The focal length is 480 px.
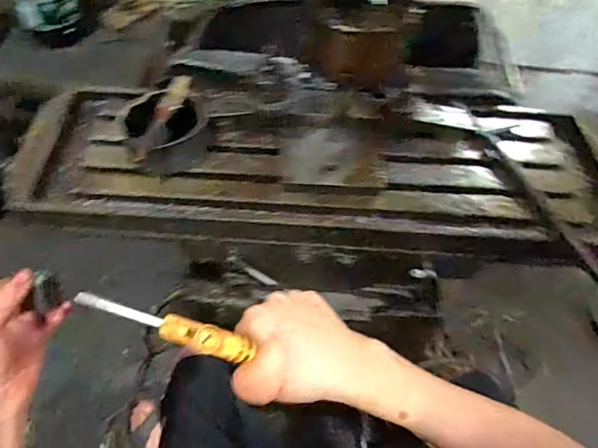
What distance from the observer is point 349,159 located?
0.651 m

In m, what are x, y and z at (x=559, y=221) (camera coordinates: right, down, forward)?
(0.316, -0.005, 0.638)

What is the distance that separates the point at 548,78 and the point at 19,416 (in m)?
2.394

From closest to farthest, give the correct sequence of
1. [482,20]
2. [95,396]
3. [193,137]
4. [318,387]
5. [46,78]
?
1. [318,387]
2. [193,137]
3. [482,20]
4. [95,396]
5. [46,78]

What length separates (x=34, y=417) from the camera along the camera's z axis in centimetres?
116.5

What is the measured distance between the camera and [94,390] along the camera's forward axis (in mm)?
1218

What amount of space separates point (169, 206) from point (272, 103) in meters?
0.192

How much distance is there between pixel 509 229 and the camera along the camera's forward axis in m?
0.624

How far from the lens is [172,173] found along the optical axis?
0.615 metres

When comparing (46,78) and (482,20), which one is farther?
(46,78)

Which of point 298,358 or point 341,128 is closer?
point 298,358

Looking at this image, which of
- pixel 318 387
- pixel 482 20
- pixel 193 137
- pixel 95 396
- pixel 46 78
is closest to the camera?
pixel 318 387

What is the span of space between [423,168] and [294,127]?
0.187 m

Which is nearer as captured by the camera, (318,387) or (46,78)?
(318,387)

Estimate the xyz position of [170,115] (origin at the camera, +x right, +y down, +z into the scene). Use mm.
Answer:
(-165, -139, 596)

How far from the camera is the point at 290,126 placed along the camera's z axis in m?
0.634

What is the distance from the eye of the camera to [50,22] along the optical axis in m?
1.360

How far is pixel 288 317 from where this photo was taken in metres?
0.375

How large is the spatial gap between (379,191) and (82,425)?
40.26 inches

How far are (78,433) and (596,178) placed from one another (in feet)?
4.031

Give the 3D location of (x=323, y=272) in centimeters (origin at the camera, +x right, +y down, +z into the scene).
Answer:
(3.0, 6.5, 67.7)

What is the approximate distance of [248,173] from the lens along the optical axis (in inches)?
25.09

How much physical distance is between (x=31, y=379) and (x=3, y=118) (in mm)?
1506
